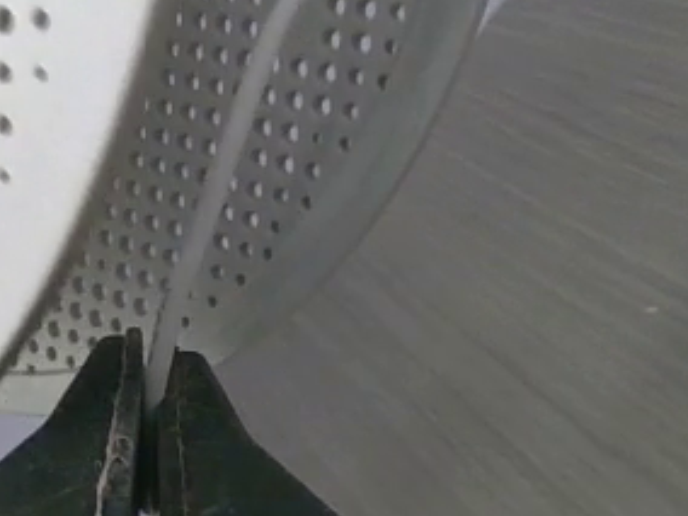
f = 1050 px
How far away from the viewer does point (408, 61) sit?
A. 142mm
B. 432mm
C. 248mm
A.
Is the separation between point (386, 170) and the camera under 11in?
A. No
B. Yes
B.
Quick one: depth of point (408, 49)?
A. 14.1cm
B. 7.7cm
A.
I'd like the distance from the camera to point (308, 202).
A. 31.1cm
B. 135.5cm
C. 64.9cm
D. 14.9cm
D.
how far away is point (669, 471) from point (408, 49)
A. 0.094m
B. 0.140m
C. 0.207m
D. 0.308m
D.
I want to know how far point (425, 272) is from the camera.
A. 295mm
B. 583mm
B.
